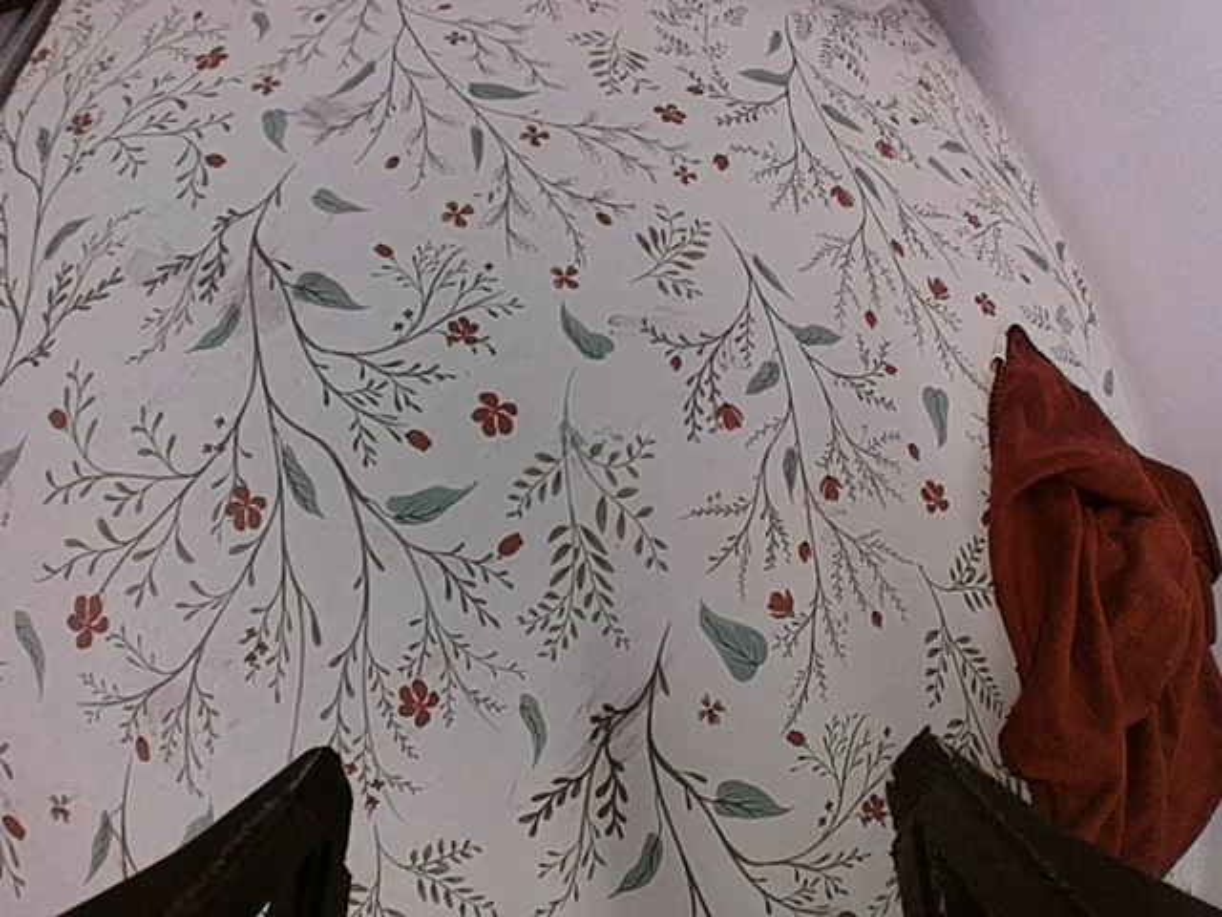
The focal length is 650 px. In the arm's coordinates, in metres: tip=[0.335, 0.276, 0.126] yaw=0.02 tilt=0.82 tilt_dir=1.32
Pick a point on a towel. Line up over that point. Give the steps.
Towel: pixel (1100, 533)
Where the gripper would land: (522, 730)
Error right in the picture ≈ 0.287 m
Error up in the picture ≈ 0.066 m
Picture right, in the arm's axes = (cos(yaw), sin(yaw)) = (cos(0.02), sin(0.02)) = (1.000, 0.020)
Picture up, in the arm's axes = (-sin(yaw), cos(yaw)) = (-0.020, 1.000)
Move = error right * picture right + error up * picture up = 0.287 * (1.000, 0.020) + 0.066 * (-0.020, 1.000) = (0.286, 0.072) m
Target = tip + move = (0.335, 0.276) + (0.286, 0.072) = (0.621, 0.348) m
Distance to move = sqrt(0.286^2 + 0.072^2) = 0.295 m
Already lined up (within 0.02 m)? 0.295 >= 0.02, so no
